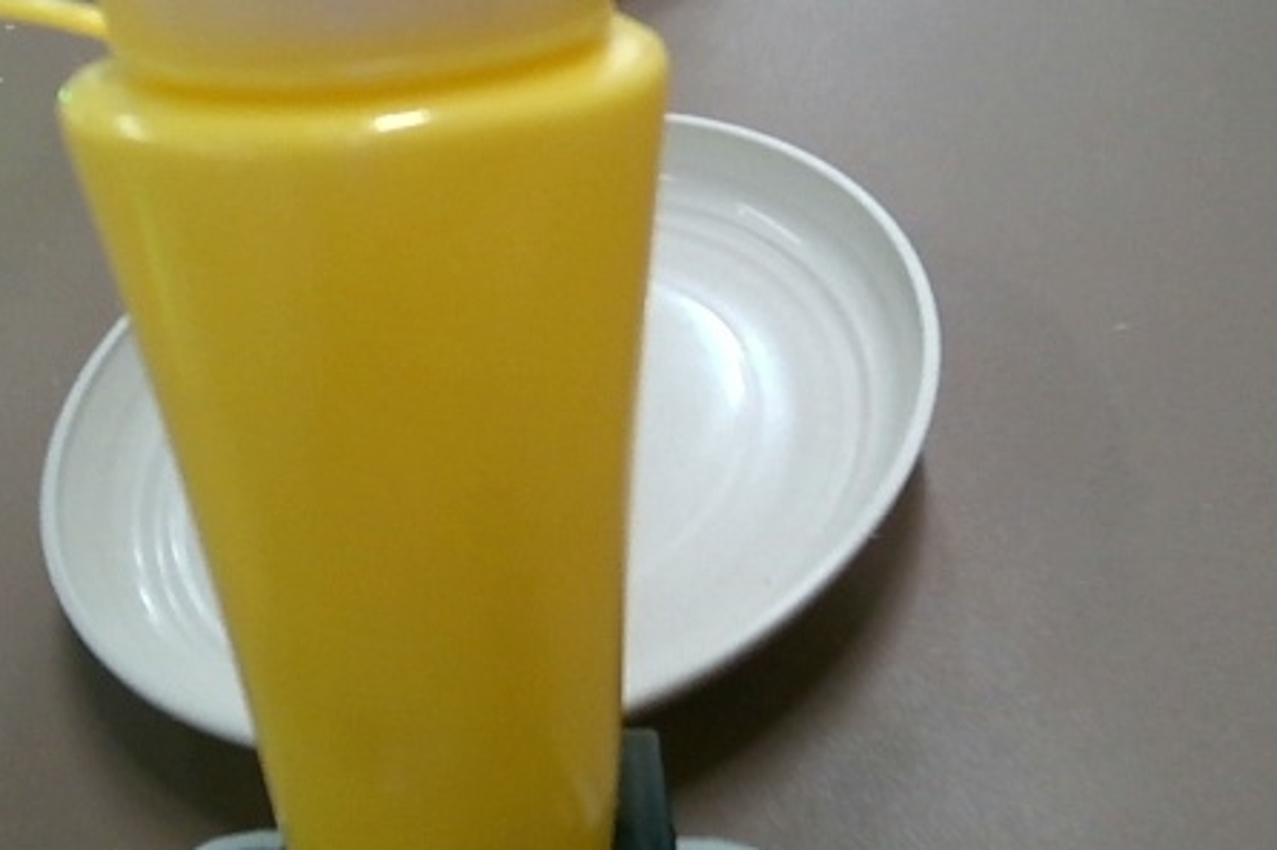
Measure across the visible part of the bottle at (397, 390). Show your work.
True span ≈ 3.9 cm
Opposite edges: (151, 374), (634, 407)
Span in pixels = √((634 − 151)² + (407 − 374)²) = 484 px
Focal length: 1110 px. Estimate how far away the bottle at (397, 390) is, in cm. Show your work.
Depth = focal length × true span ÷ span in pixels = 1110 × 3.9 ÷ 484 = 8.9 cm
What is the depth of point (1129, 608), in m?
0.204
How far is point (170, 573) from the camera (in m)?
0.230
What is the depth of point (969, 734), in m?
0.192
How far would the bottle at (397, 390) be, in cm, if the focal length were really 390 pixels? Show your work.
Depth = focal length × true span ÷ span in pixels = 390 × 3.9 ÷ 484 = 3.1 cm
